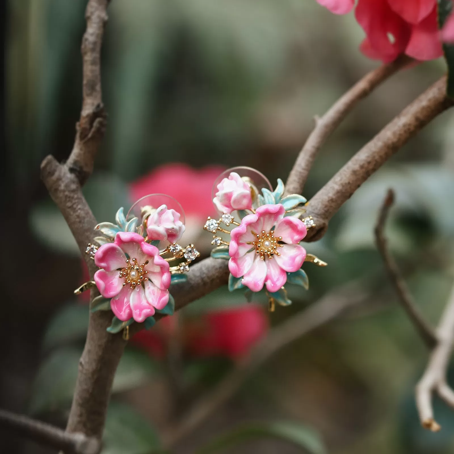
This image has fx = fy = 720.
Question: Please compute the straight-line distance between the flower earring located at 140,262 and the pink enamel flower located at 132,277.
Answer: 0.3 cm

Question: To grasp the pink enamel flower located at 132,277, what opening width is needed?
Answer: 1.5 cm

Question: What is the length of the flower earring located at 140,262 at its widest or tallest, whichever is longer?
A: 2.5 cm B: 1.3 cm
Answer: A

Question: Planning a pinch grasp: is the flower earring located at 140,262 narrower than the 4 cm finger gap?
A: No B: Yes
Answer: B

